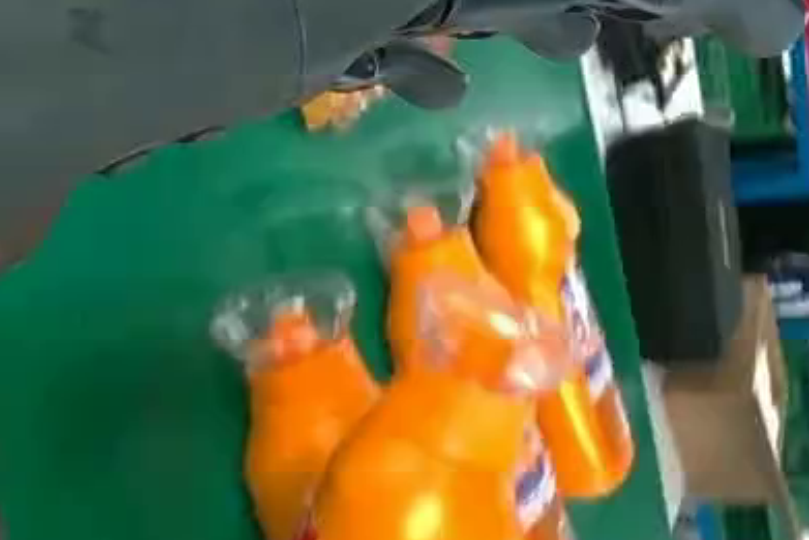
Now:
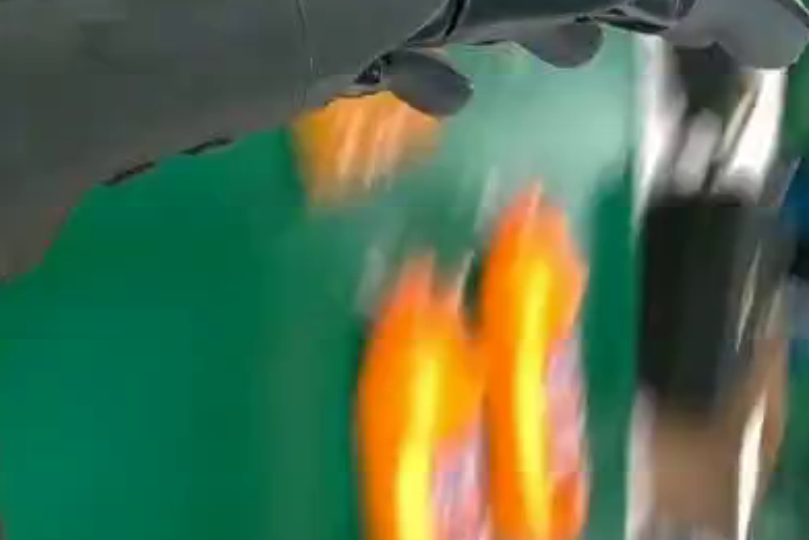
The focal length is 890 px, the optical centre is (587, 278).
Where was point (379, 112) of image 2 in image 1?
hidden
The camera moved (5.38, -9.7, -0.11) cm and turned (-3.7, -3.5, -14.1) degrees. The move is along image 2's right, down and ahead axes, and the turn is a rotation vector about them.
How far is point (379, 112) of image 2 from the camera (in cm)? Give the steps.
Match in image 1: hidden, so can't triangulate
Depth by eye ~ 50.6 cm
